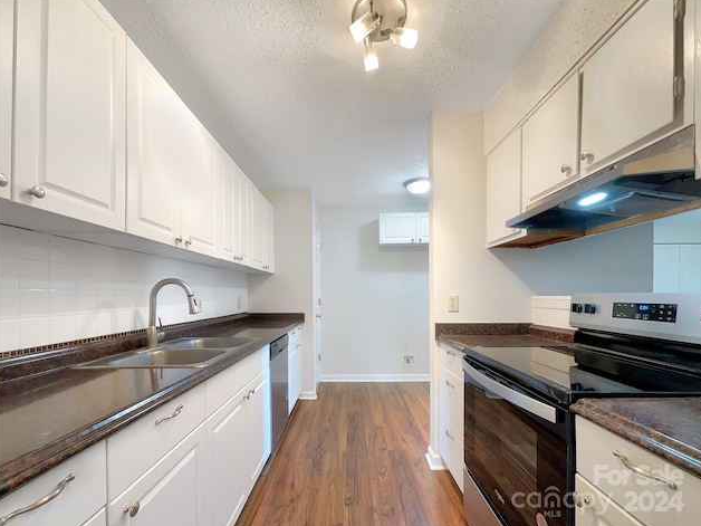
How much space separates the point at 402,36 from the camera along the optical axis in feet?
4.07

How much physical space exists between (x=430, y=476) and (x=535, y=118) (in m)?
2.21

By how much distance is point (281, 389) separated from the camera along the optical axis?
2328mm

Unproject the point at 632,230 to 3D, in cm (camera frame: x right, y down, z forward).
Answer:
(180, -21, 186)

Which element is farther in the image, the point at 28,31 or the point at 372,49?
the point at 372,49

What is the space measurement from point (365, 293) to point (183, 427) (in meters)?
3.11

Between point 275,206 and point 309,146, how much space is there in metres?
1.14

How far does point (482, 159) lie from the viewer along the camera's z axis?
2.03m

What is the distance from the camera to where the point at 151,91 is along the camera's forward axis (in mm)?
1237

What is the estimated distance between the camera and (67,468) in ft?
1.94

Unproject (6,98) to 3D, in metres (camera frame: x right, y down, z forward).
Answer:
(-0.85, -0.40, 0.72)

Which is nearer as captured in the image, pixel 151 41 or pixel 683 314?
pixel 683 314

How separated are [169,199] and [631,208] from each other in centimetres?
202

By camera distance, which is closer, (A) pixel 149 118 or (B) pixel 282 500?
(A) pixel 149 118

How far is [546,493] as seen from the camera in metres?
0.88

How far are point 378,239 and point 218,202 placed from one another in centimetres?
237

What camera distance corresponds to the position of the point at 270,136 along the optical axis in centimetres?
227

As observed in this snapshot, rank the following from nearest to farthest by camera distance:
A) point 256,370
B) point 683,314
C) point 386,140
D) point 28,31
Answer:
1. point 28,31
2. point 683,314
3. point 256,370
4. point 386,140

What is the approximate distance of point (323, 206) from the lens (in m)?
4.09

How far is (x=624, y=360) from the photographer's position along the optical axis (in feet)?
3.72

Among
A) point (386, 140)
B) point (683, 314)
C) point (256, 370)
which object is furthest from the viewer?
point (386, 140)

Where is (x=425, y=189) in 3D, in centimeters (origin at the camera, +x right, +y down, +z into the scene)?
(83, -82, 323)

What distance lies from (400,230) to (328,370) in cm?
211
